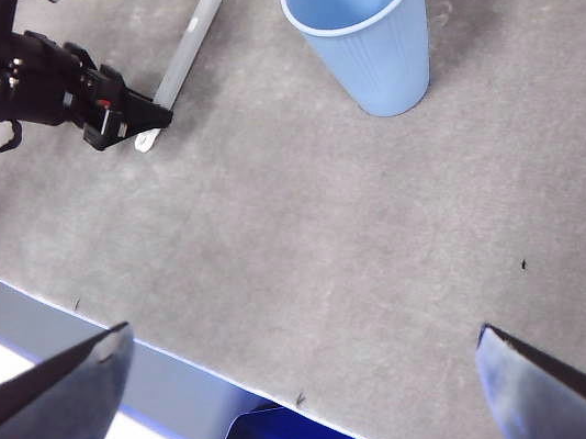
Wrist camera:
Operator: If you ran np.fliplr on the photo, which side would the brush at pixel <184, 55> appear on, left or right?
Robot: right
Operator: If the cup at pixel <364, 38> should be pushed toward the brush at pixel <184, 55>, do the fingers go on its left or right side in the camera image?
Robot: right
